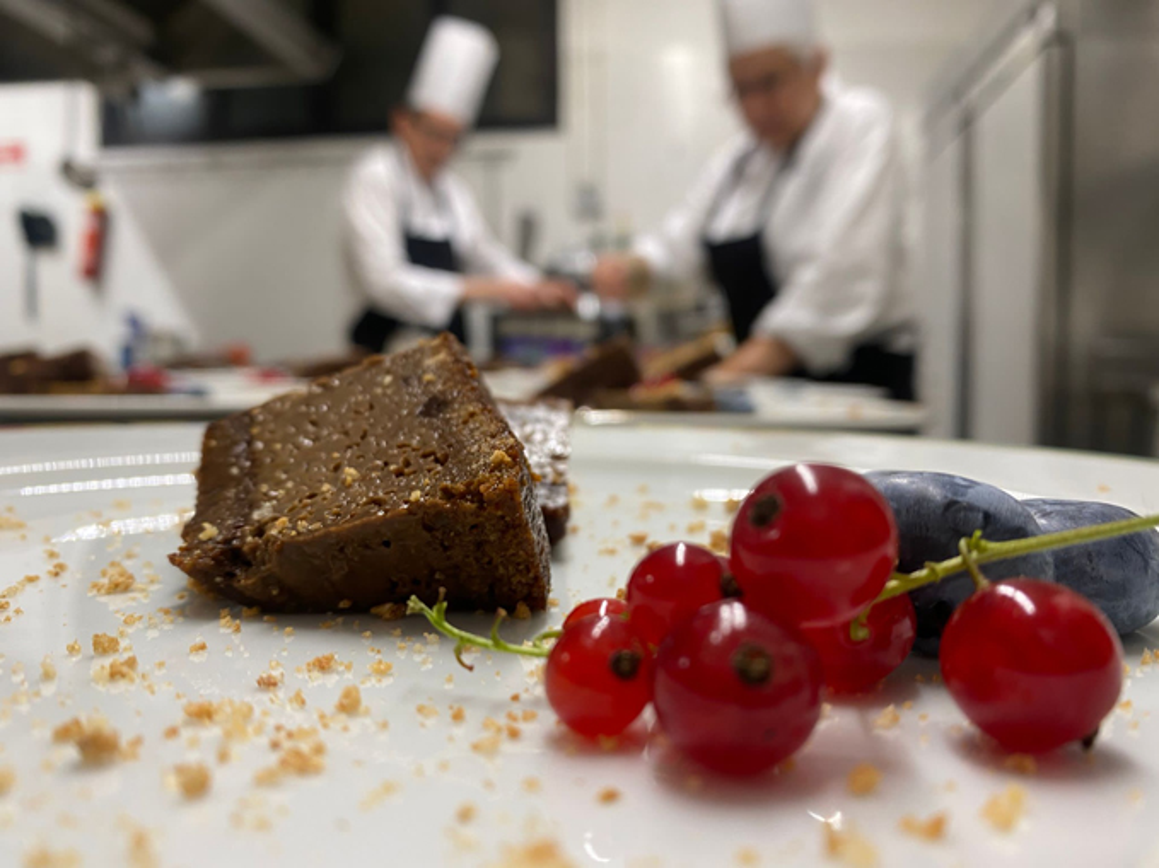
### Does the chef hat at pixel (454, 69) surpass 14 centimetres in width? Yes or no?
Yes.

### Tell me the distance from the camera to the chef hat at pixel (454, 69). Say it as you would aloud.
Three hundred fifty-eight centimetres.

